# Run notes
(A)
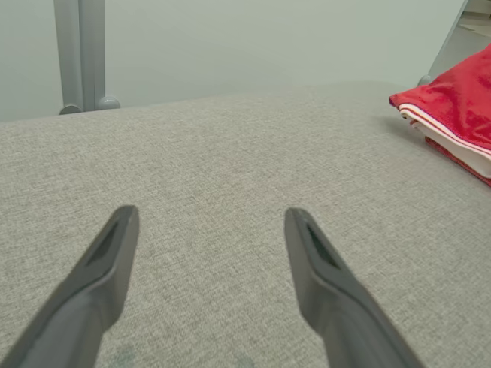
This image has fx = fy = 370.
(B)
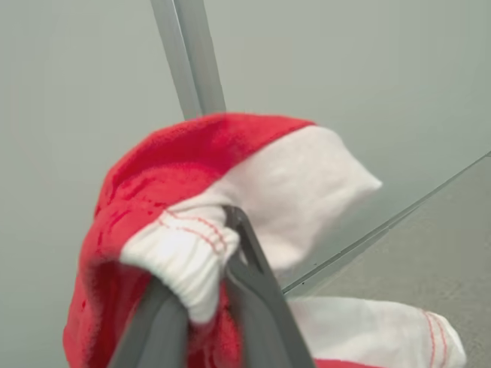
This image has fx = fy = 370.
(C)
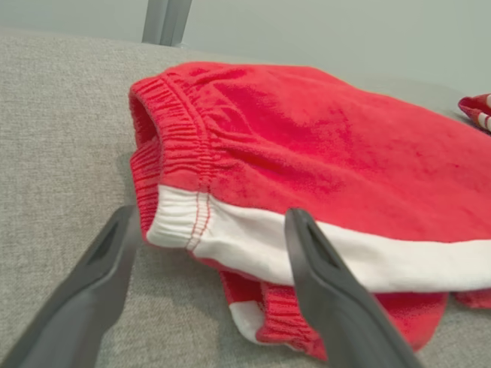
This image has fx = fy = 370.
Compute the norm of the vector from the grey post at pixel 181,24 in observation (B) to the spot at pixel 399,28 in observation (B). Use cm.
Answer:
39
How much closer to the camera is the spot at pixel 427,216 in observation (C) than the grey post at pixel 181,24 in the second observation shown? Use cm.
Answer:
28
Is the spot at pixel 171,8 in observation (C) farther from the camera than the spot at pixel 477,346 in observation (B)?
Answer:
Yes.
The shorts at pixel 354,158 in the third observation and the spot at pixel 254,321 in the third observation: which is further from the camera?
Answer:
shorts at pixel 354,158 in the third observation
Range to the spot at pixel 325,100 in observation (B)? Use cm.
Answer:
61
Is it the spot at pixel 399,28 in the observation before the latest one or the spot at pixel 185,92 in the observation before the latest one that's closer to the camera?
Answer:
spot at pixel 185,92 in the observation before the latest one
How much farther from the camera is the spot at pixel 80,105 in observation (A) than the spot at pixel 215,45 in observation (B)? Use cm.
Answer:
11
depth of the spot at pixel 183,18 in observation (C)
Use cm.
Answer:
61
